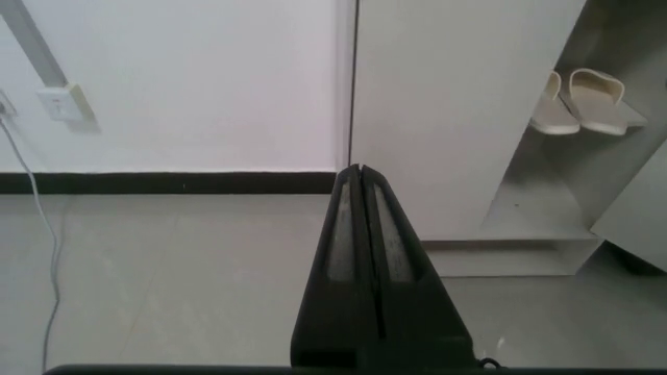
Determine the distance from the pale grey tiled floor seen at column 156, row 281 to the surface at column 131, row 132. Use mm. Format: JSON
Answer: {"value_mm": 365}
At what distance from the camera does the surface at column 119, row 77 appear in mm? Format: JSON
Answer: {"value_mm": 740}
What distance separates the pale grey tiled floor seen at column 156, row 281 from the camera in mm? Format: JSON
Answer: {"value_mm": 776}
